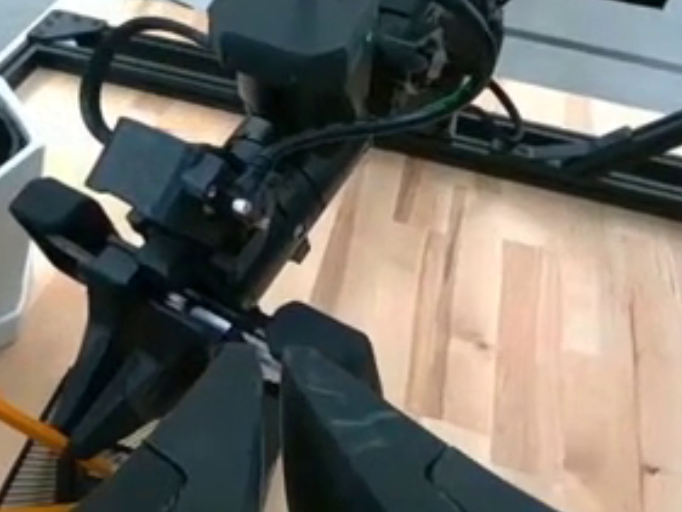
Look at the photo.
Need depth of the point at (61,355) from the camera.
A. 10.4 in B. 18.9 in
B
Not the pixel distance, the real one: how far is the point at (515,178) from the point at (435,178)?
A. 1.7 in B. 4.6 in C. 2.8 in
C
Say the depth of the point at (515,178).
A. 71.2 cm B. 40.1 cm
A
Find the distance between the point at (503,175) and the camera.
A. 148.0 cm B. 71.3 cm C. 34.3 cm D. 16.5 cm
B
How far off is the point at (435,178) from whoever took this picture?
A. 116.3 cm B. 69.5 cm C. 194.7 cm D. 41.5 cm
B
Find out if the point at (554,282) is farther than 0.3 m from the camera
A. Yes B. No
A
